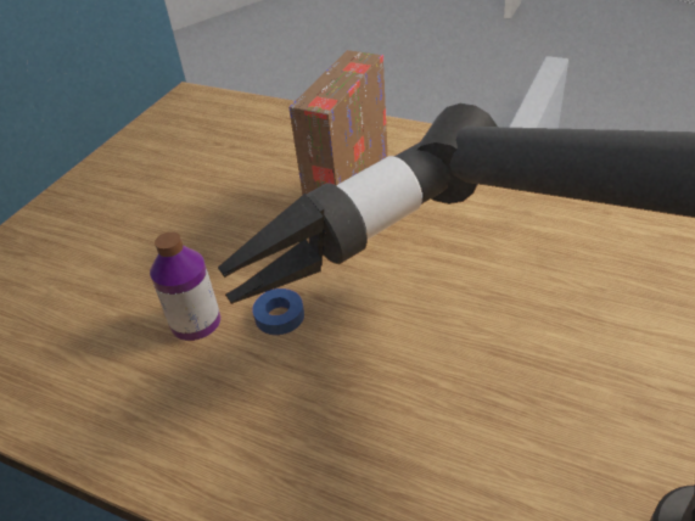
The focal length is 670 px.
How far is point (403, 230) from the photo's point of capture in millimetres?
968

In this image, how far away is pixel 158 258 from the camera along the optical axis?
30.72 inches

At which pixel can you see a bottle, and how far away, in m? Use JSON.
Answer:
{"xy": [184, 289], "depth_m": 0.784}

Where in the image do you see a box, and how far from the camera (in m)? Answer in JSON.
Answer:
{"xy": [341, 121], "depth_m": 0.826}

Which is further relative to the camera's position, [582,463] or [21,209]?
[21,209]

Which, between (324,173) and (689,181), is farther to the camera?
(324,173)

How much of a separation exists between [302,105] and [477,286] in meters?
0.321

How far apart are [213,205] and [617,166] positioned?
69.3 centimetres

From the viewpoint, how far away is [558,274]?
87.6 centimetres

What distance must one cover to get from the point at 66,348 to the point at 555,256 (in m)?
0.650

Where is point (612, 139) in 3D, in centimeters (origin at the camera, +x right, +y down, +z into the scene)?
(20.3, -9.2, 50.9)

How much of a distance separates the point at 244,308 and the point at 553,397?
39.9cm

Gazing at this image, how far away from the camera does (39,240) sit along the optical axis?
1.020 meters

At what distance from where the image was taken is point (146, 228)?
1.021m

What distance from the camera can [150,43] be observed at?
1.265m

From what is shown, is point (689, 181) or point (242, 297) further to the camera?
point (242, 297)

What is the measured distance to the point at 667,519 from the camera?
23.20 inches

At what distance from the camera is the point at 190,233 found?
1.003m

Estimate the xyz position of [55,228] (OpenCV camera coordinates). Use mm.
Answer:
(-451, -50, 1039)
